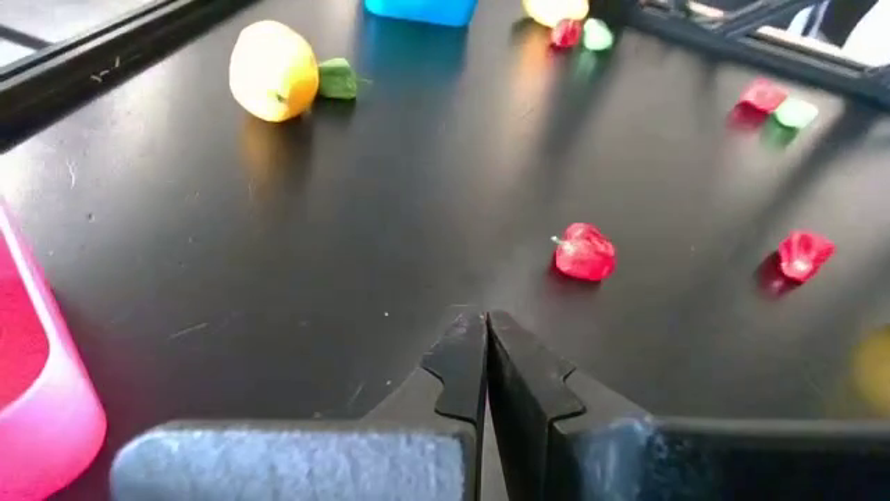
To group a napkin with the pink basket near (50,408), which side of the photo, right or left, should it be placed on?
Left

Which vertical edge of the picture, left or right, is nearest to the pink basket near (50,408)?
Left

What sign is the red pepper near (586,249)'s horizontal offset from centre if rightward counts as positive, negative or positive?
Positive

